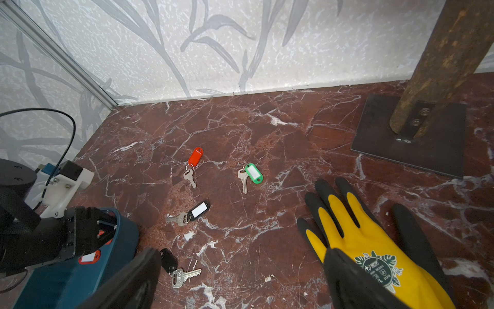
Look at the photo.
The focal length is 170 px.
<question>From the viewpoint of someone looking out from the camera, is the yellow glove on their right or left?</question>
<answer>Right.</answer>
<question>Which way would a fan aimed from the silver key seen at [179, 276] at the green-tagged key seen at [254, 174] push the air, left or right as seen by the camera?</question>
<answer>Right.</answer>
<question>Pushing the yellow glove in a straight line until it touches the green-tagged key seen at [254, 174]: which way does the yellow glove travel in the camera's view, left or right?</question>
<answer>Left.</answer>
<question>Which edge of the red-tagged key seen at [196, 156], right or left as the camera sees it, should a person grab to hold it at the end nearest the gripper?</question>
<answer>Right.</answer>
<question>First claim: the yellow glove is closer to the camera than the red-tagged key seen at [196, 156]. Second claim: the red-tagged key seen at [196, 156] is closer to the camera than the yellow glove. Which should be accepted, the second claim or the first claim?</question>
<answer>The first claim.</answer>
